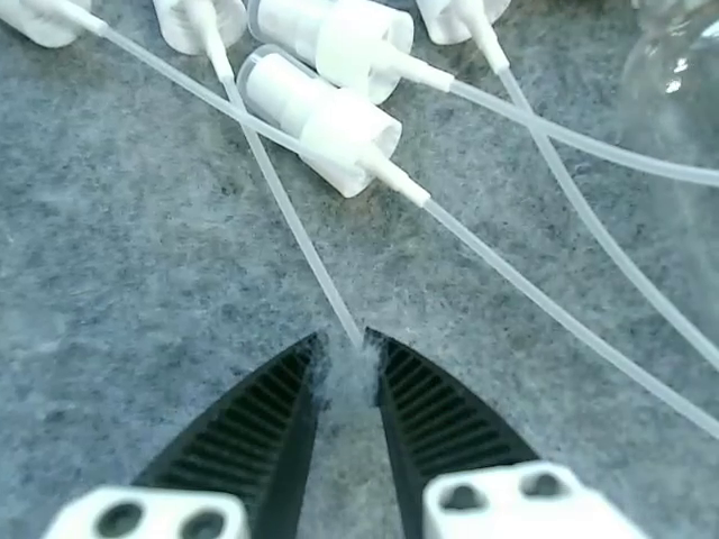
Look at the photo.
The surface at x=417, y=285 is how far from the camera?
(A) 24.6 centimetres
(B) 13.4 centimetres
B
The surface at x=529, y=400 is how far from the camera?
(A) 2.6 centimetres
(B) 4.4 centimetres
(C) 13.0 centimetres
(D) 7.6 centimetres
C
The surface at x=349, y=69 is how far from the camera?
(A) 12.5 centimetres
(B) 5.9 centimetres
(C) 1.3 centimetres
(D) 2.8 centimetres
A
